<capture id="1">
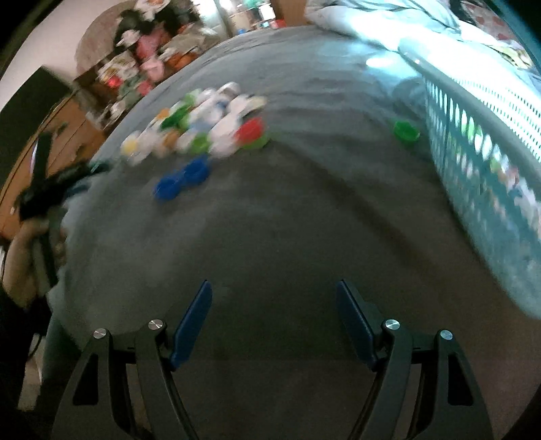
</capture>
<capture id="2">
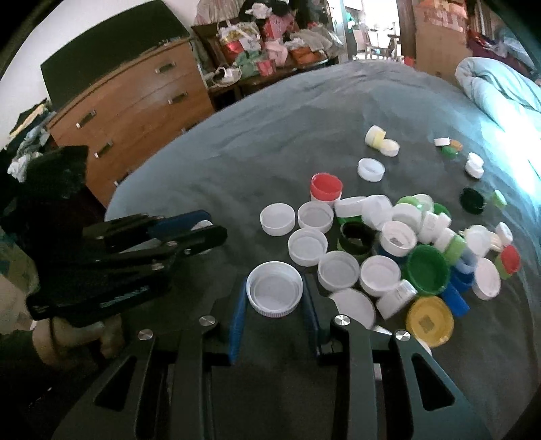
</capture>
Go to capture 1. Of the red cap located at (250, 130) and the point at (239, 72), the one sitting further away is the point at (239, 72).
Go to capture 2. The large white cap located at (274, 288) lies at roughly 11 cm from the camera.
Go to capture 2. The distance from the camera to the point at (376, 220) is 15 cm.
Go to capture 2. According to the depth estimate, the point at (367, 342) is 6 cm from the camera.
